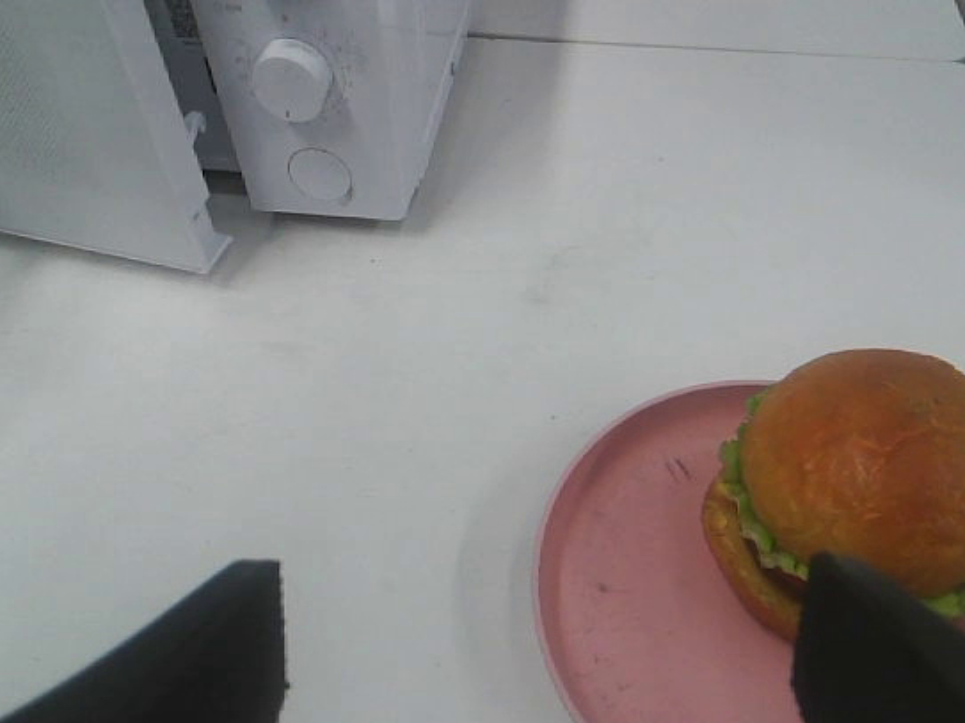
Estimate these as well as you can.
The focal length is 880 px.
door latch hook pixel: column 194, row 125
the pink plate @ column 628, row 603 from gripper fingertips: 267 mm
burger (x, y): column 882, row 473
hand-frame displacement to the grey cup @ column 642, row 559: not in the image
